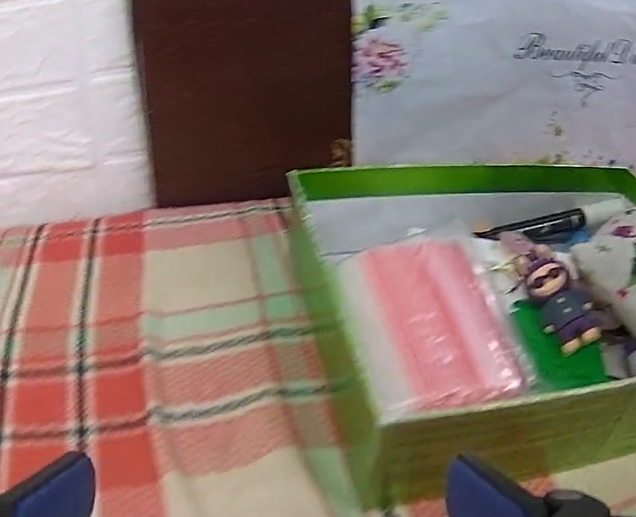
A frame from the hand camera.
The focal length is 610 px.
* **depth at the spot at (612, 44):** 51.6 centimetres
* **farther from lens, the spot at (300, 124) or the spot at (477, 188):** the spot at (300, 124)
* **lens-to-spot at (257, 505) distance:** 26.1 centimetres
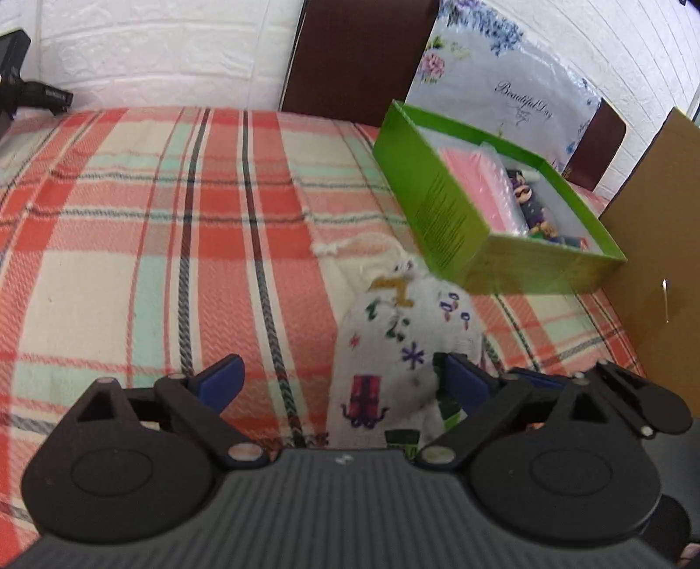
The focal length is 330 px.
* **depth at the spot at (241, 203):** 24.1 centimetres
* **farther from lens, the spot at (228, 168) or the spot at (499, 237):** the spot at (228, 168)
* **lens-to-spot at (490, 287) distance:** 24.5 centimetres
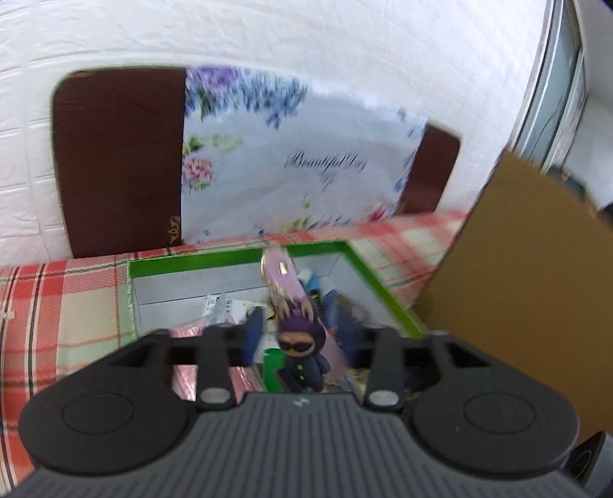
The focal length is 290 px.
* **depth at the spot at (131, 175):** 30.0 centimetres
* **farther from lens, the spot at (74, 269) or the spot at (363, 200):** the spot at (363, 200)
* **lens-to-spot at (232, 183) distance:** 38.2 centimetres
